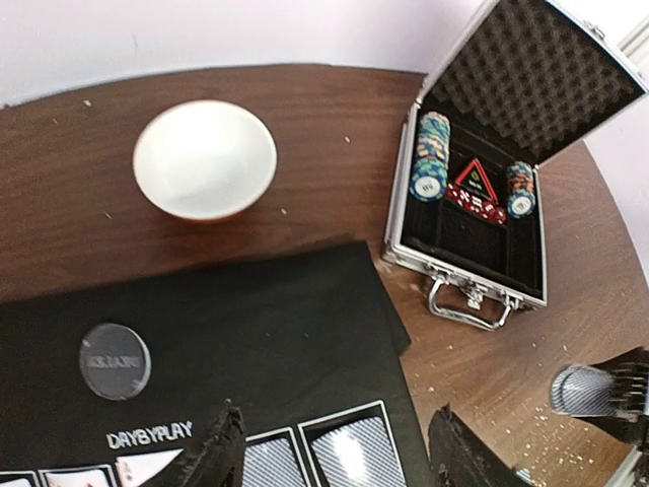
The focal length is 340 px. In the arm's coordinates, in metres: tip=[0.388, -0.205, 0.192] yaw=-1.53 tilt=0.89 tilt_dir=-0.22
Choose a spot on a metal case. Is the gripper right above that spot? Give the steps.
Metal case: pixel (497, 15)
Spot straight below the gripper: (272, 407)
Error right in the image ≈ 0.159 m
Error up in the image ≈ 0.324 m
Image right, in the arm's axes = (cos(yaw), sin(yaw)) = (cos(-1.53), sin(-1.53)) = (0.041, -0.999)
Image up, in the arm's axes = (-sin(yaw), cos(yaw)) = (0.999, 0.041)
Move = error right × image right + error up × image up = 0.159 × (0.041, -0.999) + 0.324 × (0.999, 0.041) = (0.330, -0.146) m
Target = tip + move = (0.388, -0.205) + (0.330, -0.146) = (0.718, -0.351) m
Length of the move = √(0.330² + (-0.146)²) = 0.361 m
Lined up (within 0.02 m)? 0.361 ≥ 0.02, so no
